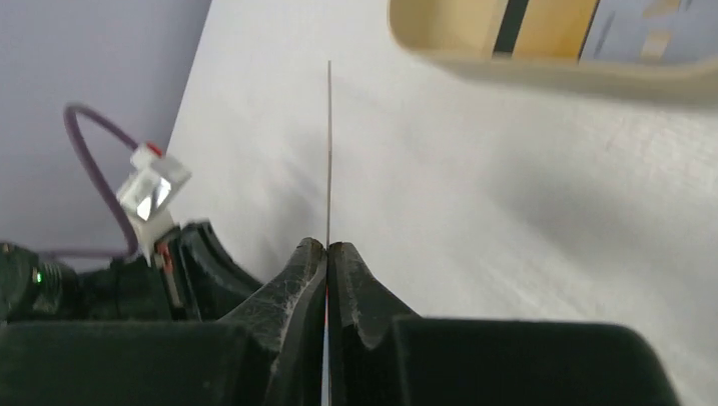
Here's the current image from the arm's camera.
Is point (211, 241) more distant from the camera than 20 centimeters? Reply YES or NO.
YES.
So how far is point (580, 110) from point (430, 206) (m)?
0.102 meters.
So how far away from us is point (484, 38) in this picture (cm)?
25.1 centimeters.
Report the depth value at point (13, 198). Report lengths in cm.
63.7 centimeters.
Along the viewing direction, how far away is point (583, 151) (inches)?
8.4 inches.
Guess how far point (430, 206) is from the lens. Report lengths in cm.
28.0 centimeters.
